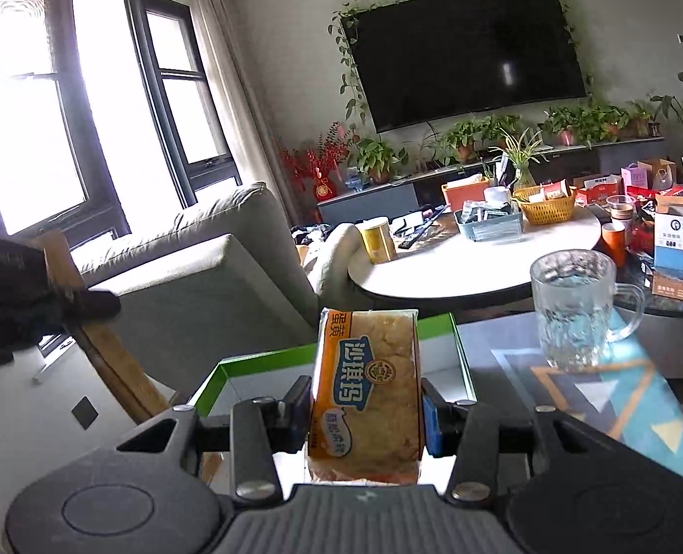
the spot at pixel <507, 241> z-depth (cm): 88
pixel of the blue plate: not in the image
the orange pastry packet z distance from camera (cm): 12
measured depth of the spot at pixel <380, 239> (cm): 102
